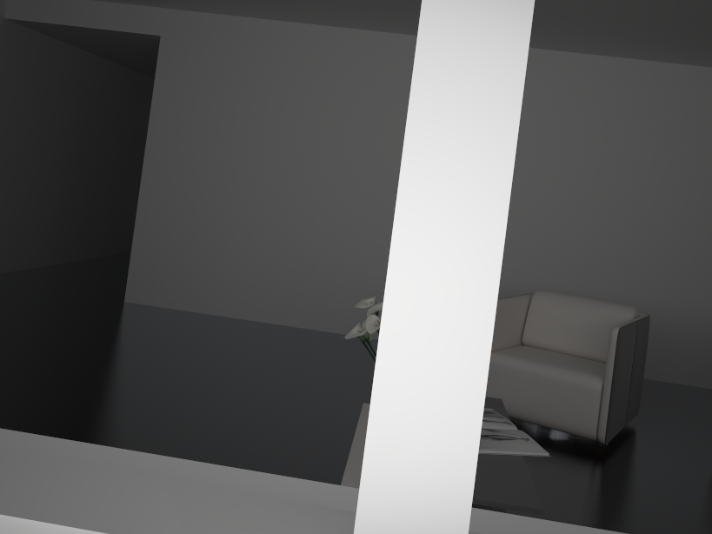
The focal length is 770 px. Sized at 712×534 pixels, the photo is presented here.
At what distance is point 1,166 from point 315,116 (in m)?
2.92

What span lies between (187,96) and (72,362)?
2.68 m

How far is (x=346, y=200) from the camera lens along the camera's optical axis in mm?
6269

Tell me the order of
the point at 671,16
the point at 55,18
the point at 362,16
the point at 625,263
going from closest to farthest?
the point at 671,16 < the point at 362,16 < the point at 625,263 < the point at 55,18

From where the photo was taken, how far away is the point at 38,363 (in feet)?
14.6

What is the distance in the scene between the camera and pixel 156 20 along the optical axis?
6.33 metres

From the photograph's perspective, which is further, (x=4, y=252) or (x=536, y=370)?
(x=4, y=252)

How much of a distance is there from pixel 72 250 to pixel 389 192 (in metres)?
4.07

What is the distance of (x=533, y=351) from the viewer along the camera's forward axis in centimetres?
458

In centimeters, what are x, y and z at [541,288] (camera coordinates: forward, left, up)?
(613, -148, -17)

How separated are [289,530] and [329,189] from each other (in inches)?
225

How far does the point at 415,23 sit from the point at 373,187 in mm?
1362

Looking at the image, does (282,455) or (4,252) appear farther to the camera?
(4,252)

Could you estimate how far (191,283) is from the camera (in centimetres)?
649

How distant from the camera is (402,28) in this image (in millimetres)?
5875

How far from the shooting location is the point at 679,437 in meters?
4.55

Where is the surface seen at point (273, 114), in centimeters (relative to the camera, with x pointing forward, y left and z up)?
(628, 69, 126)

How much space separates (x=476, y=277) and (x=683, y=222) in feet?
19.6

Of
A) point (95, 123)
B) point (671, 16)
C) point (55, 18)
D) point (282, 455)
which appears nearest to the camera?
point (282, 455)

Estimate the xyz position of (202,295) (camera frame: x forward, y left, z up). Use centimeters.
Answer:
(649, 128, -23)

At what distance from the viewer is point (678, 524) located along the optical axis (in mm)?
3257

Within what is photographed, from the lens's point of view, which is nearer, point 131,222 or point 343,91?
point 343,91

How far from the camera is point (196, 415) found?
3882mm
